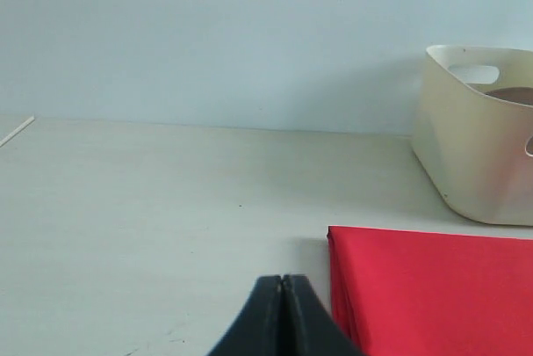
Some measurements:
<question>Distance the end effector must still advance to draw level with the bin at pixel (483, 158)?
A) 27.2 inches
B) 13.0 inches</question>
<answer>B</answer>
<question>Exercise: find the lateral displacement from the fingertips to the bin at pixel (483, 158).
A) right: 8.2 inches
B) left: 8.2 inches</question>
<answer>A</answer>
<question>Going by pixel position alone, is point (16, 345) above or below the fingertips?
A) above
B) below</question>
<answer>B</answer>
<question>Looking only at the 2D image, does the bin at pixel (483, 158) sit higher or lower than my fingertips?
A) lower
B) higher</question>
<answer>B</answer>
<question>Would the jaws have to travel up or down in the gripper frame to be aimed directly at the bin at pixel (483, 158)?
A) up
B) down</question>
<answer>B</answer>
